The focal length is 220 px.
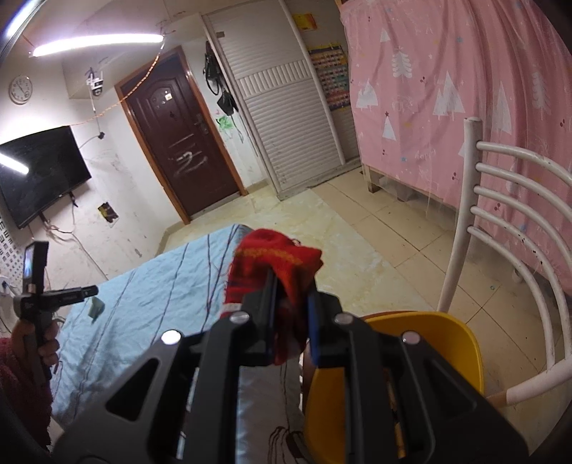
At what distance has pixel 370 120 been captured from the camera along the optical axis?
1.282 meters

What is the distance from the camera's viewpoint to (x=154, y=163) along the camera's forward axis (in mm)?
2153

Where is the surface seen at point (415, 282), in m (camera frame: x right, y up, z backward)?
(0.624, -0.284, -0.942)

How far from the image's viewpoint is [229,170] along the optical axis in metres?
2.512

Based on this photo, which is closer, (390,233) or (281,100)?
(390,233)

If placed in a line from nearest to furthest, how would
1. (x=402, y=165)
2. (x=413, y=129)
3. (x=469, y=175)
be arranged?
(x=469, y=175)
(x=413, y=129)
(x=402, y=165)

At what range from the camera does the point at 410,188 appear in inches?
50.40

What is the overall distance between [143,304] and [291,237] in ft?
4.454

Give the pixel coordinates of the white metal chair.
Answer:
(500,228)

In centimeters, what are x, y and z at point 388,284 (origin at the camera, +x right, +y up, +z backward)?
(49.5, -29.9, -99.9)

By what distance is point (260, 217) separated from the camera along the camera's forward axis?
2.050 meters

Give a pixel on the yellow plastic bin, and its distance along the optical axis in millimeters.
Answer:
(454,343), 203 millimeters

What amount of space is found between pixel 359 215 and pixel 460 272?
1.235 m

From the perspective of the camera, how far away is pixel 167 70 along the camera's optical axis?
1.761 meters

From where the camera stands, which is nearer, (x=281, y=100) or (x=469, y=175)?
(x=469, y=175)

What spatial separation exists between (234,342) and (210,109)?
101.20 inches

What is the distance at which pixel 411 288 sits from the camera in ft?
3.032

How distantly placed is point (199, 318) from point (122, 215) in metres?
2.153

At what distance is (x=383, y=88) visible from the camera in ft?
3.443
